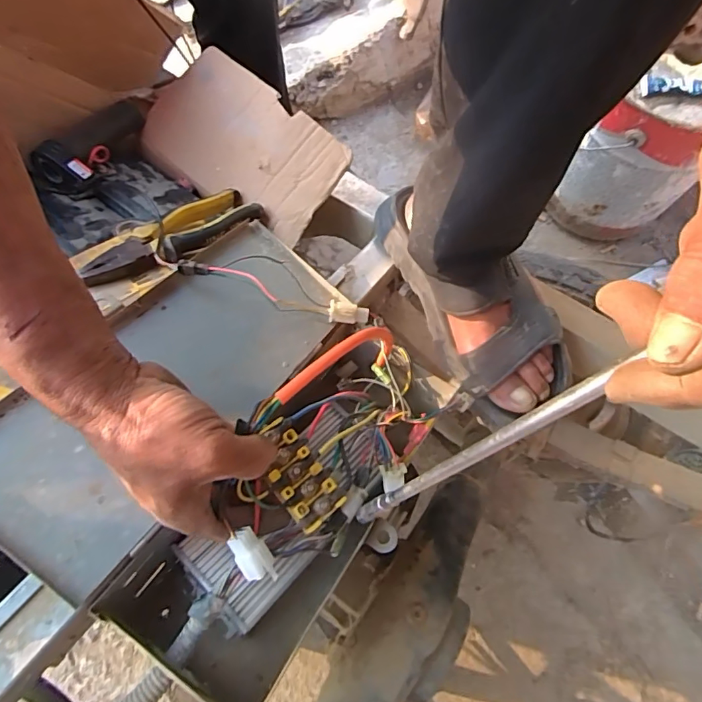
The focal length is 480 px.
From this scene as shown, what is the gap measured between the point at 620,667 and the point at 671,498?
50.7 centimetres

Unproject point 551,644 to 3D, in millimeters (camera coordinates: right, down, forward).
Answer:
(366, 536, 875)

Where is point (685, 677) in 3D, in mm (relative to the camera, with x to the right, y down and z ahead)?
(622, 607, 889)

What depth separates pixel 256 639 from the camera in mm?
375

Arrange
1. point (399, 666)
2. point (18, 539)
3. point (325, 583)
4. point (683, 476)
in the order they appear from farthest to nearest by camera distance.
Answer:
1. point (683, 476)
2. point (399, 666)
3. point (325, 583)
4. point (18, 539)

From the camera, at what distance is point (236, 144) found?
0.545 m

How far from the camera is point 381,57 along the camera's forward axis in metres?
1.025

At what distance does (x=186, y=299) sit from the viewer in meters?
0.400

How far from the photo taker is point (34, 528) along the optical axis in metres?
0.296

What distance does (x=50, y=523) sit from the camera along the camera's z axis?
30.1 cm

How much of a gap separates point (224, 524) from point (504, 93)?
301 millimetres

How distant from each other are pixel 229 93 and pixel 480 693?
3.355ft

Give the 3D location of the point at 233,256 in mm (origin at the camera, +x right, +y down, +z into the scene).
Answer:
(-108, -86, 438)

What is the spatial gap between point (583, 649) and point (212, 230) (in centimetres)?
95.4

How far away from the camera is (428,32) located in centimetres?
105.1

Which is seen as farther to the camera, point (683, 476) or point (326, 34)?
point (326, 34)

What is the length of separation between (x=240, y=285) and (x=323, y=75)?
78.2 centimetres

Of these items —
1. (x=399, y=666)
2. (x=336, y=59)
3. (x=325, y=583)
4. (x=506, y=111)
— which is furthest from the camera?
(x=336, y=59)

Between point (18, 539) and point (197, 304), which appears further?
point (197, 304)

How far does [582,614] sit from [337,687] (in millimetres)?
629

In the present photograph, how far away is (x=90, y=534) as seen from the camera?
30.7cm

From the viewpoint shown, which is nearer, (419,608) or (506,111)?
(506,111)

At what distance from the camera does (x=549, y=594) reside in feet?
2.959
